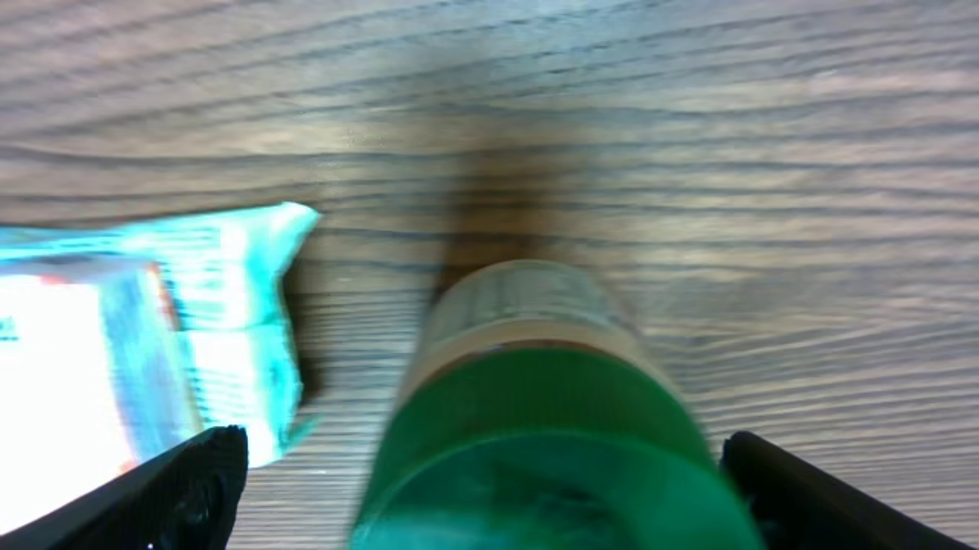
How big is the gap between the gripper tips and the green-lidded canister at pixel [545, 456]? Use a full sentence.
The straight-line distance between the gripper tips and the green-lidded canister at pixel [545, 456] is 34 millimetres.
